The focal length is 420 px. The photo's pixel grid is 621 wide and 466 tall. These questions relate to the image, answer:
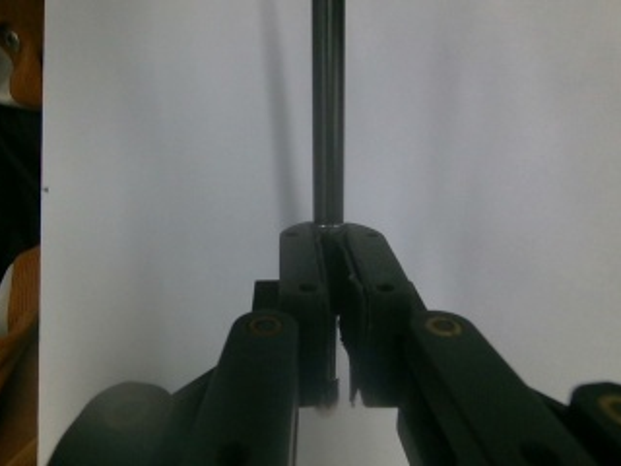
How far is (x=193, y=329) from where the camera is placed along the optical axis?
16.3 centimetres

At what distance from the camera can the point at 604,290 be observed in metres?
0.155

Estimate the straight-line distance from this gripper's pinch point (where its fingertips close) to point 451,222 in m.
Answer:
0.070

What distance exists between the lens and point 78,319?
16.7cm

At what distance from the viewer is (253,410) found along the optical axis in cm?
5.2

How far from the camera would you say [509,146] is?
16.4cm

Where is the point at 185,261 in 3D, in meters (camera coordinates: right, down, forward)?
(-0.050, 0.011, 0.167)

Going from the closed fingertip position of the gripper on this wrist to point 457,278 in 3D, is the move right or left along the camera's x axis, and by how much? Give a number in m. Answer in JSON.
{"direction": "right", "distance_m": 0.051}

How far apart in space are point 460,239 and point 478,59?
72 millimetres

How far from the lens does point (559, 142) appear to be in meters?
0.162

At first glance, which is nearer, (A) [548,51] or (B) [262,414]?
(B) [262,414]

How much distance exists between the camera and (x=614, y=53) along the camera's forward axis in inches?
6.49

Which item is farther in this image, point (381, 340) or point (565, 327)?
point (565, 327)

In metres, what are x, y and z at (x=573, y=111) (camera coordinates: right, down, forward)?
(0.099, -0.046, 0.163)

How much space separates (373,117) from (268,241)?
0.065m

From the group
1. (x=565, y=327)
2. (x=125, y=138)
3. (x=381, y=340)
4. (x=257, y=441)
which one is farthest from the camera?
(x=125, y=138)

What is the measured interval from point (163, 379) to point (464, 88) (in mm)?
164

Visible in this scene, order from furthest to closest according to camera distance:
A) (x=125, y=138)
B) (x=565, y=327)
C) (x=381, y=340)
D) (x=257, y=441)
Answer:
(x=125, y=138) > (x=565, y=327) > (x=381, y=340) > (x=257, y=441)

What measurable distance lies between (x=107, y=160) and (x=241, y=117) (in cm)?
6.0

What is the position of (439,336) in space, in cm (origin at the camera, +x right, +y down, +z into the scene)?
(2.0, 1.6, 6.8)

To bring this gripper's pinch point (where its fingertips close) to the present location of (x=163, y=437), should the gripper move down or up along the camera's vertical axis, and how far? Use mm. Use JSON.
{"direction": "down", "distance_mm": 19}

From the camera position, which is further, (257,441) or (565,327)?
(565,327)

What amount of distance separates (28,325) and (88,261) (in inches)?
2.12

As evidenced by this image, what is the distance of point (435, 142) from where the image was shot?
0.166 metres

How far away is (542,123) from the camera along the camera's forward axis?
164 mm

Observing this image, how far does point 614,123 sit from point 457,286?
0.085m

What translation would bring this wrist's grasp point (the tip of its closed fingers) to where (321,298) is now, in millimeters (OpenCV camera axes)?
(-2, 5, -38)
